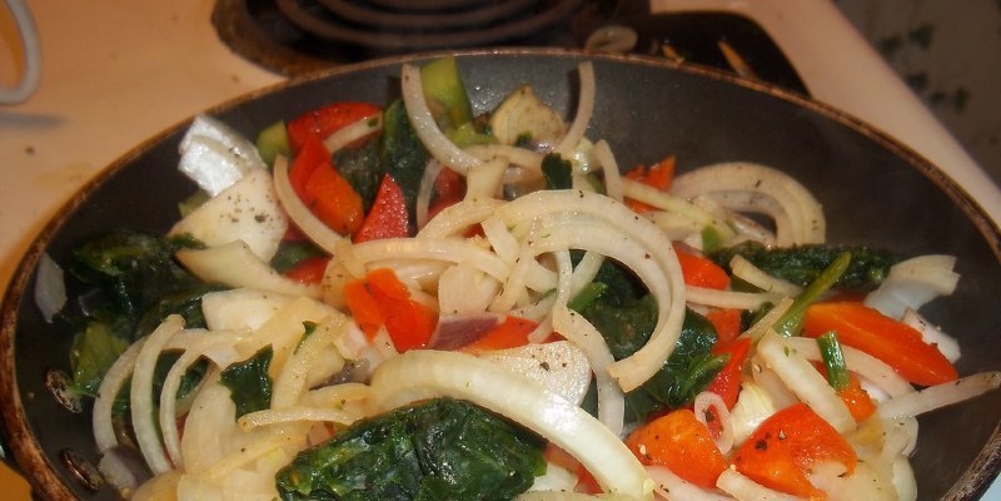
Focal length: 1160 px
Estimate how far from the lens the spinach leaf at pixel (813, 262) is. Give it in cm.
~38.5 cm.
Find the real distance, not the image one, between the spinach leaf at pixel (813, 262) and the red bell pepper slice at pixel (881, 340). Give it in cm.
~3.9 cm.
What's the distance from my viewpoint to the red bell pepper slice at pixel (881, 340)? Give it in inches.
~14.0 in.
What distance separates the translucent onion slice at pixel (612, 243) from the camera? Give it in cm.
~36.3 cm.
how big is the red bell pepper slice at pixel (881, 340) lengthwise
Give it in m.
~0.050 m.
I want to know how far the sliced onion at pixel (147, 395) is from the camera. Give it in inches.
~13.8 in.
